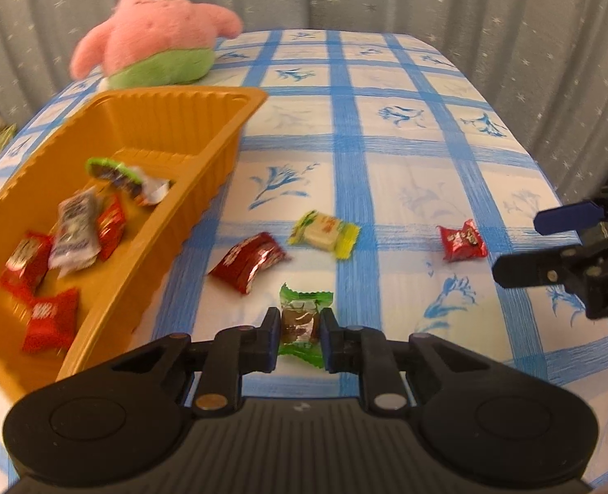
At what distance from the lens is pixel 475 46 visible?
57.3 centimetres

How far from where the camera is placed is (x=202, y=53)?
33.4 centimetres

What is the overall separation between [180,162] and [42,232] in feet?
0.526

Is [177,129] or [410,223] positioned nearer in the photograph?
[410,223]

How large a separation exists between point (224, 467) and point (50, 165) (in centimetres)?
31.5

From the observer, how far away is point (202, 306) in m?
0.186

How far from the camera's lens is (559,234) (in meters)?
0.209

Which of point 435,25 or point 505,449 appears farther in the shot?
point 435,25

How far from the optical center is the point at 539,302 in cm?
17.5

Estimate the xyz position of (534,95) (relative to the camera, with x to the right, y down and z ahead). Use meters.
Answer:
(0.662, -0.427, 0.602)

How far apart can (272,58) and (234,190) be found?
310 millimetres

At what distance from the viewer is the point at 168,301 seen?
18.7 cm

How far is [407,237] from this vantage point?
21.4 centimetres

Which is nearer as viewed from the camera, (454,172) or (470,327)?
(470,327)

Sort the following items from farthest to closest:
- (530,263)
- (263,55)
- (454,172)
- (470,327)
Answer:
(263,55) → (454,172) → (470,327) → (530,263)

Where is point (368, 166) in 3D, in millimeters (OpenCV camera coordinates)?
(57, -70, 258)

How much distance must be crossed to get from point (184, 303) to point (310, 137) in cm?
19.3

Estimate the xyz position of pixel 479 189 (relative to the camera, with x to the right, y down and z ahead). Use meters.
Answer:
(0.161, -0.052, 0.242)

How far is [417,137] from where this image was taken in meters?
0.283

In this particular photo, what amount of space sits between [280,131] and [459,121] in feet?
0.689

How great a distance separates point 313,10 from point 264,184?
0.581 meters

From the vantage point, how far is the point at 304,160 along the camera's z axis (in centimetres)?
26.5

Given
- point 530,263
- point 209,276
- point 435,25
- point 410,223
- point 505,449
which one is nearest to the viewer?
point 505,449
